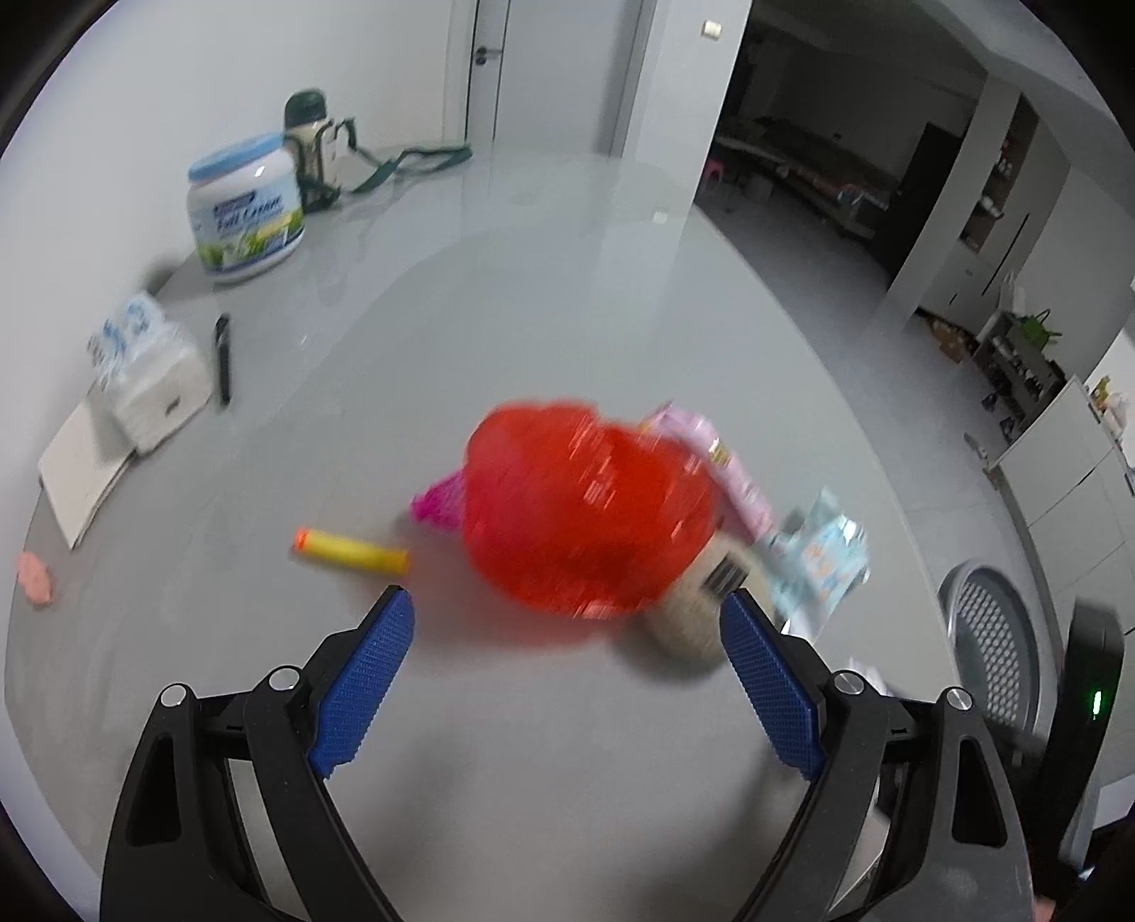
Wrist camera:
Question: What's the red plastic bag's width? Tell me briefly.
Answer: Measured across, the red plastic bag comes to 102 mm.

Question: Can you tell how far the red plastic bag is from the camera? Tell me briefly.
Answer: The depth of the red plastic bag is 153 mm.

